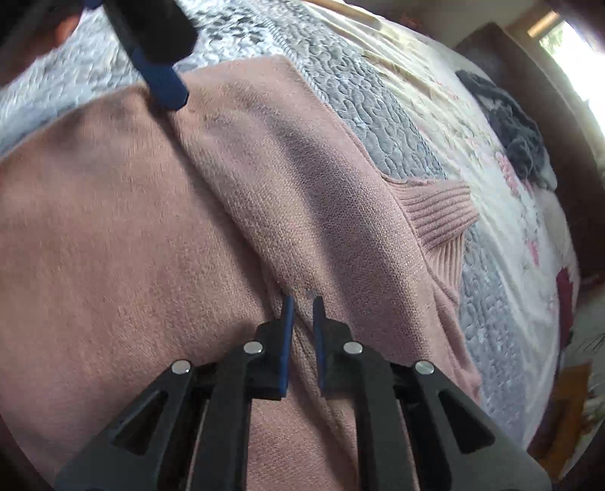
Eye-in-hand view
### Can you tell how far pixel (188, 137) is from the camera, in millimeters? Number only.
134

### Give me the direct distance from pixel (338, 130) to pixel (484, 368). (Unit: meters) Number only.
0.303

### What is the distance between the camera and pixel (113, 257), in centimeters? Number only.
9.2

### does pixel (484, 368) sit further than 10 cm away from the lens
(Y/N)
Y.

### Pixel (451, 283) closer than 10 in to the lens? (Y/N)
Y.

